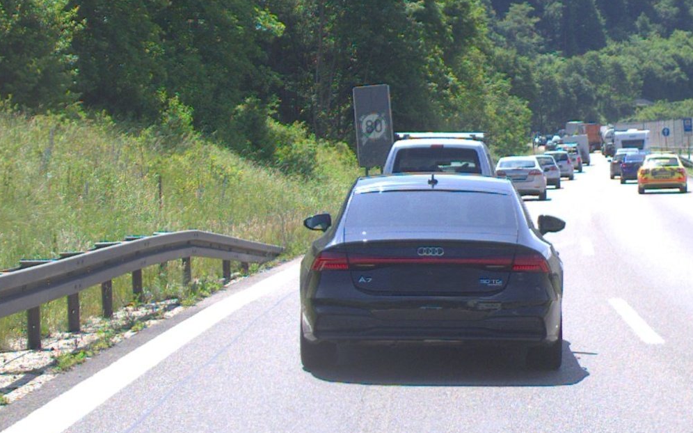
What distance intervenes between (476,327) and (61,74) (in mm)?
41273

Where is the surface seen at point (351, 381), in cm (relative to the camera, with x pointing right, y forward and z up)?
(3, 1644, -113)

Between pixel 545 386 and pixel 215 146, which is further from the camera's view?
pixel 215 146

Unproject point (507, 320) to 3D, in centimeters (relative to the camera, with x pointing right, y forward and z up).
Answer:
(108, 1600, -69)

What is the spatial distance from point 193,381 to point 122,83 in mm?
50493

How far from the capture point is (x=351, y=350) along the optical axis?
54.6ft

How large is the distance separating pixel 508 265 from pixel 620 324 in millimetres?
6429

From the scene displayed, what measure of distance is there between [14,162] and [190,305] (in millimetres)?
14132

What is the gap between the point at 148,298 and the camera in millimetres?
25872

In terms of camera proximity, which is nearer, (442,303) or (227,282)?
(442,303)

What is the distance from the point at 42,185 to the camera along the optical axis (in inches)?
1459

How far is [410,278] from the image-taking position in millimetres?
15773

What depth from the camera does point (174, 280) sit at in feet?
86.0

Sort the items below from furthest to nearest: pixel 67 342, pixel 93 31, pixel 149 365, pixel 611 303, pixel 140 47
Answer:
pixel 140 47 → pixel 93 31 → pixel 611 303 → pixel 67 342 → pixel 149 365

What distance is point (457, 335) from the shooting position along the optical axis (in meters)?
15.9

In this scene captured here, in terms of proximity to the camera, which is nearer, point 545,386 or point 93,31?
point 545,386

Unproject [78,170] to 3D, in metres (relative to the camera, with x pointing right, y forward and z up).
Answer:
(-4.72, 42.05, 0.80)

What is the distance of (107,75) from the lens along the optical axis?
63631 millimetres

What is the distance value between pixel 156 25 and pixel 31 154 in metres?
24.7

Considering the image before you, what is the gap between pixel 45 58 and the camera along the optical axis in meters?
56.3

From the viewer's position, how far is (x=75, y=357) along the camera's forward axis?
18.4 m

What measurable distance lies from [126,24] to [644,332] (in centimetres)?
4497

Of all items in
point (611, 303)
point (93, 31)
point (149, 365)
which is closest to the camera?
point (149, 365)
